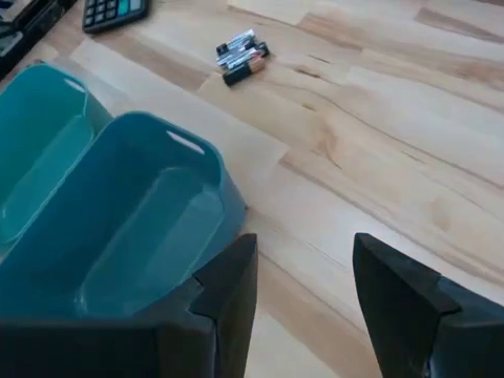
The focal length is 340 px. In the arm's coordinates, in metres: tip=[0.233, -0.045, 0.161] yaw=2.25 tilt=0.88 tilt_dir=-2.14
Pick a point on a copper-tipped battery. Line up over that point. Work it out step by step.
Copper-tipped battery: at (251, 67)
Going straight down, the gripper lands at: (365, 314)
Error right in the picture ~ -0.093 m
Error up in the picture ~ 0.263 m
Picture right, in the arm's axes = (cos(yaw), sin(yaw)) = (cos(2.25), sin(2.25)) = (-0.628, 0.778)
Picture up, in the arm's axes = (-sin(yaw), cos(yaw)) = (-0.778, -0.628)
Move = error right * picture right + error up * picture up = -0.093 * (-0.628, 0.778) + 0.263 * (-0.778, -0.628) = (-0.146, -0.238) m
Target = tip + move = (0.233, -0.045) + (-0.146, -0.238) = (0.087, -0.283) m
Length of the move = sqrt((-0.146)**2 + (-0.238)**2) = 0.279 m
Lined up before moving (within 0.02 m)? 0.279 >= 0.02, so no
